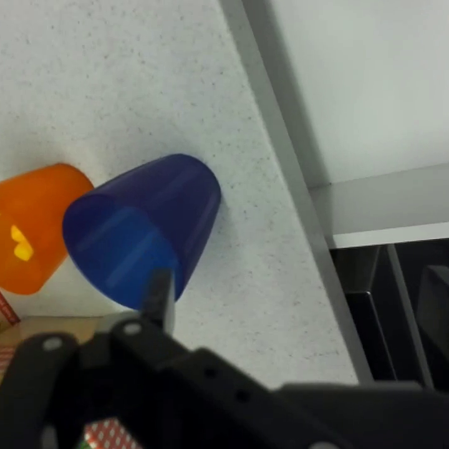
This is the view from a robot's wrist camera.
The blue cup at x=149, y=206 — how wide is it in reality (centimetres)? 9.3
